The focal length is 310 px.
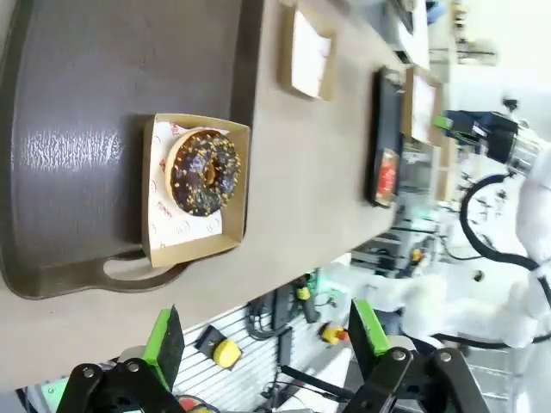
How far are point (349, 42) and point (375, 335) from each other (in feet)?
2.169

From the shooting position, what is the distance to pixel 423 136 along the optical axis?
559mm

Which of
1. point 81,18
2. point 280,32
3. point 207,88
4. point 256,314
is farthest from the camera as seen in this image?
point 256,314

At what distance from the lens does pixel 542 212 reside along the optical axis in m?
0.425

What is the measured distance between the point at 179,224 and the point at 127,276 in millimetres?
79

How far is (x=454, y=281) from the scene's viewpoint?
8.268 ft

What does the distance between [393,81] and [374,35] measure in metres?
0.148

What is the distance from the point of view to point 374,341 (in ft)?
0.319

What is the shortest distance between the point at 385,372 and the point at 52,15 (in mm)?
322

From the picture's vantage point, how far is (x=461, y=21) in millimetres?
2914

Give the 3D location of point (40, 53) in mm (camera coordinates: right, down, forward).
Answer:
(-194, -129, 180)

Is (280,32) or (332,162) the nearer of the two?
(280,32)

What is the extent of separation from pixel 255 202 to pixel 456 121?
0.423 meters

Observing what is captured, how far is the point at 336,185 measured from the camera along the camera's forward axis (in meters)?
0.644

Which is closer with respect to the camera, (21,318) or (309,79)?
(21,318)

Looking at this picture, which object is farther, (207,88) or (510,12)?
(510,12)

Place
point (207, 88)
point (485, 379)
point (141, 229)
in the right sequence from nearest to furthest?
point (141, 229)
point (207, 88)
point (485, 379)

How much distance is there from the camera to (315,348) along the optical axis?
1.056 metres

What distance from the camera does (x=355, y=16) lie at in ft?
2.004

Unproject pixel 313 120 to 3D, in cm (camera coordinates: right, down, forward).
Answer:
(6.9, -16.1, 53.4)

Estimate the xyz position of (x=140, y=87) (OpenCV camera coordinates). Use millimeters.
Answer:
(-130, -119, 267)

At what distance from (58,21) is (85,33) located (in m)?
0.030

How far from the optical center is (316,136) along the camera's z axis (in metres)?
0.551
